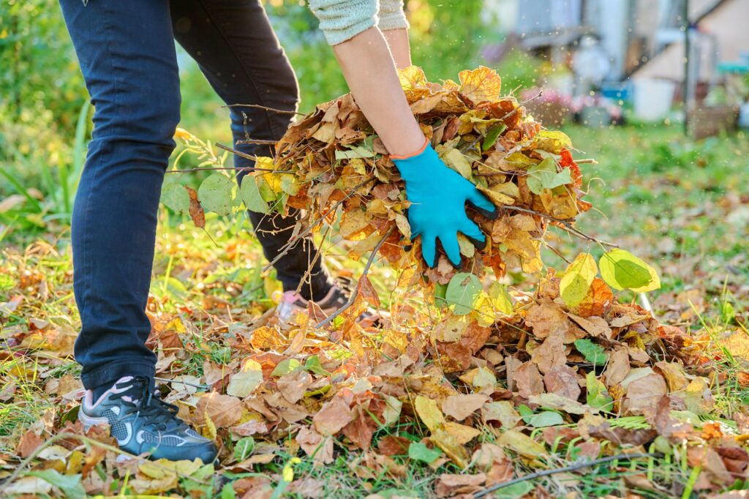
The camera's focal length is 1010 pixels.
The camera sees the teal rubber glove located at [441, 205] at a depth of 1.61 metres.
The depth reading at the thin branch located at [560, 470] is 1.41 metres.
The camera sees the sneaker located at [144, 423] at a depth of 1.51 metres.
